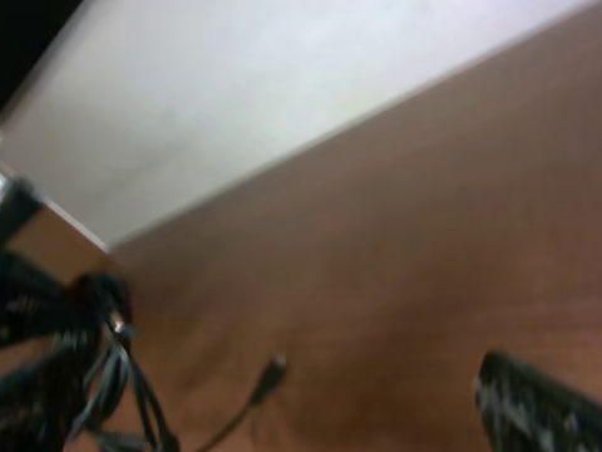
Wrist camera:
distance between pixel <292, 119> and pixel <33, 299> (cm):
47.8
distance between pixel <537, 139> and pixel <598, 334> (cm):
20.5
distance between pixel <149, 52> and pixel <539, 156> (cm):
58.0
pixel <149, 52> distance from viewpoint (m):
0.647
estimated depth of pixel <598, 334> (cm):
24.0
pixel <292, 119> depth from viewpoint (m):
0.671
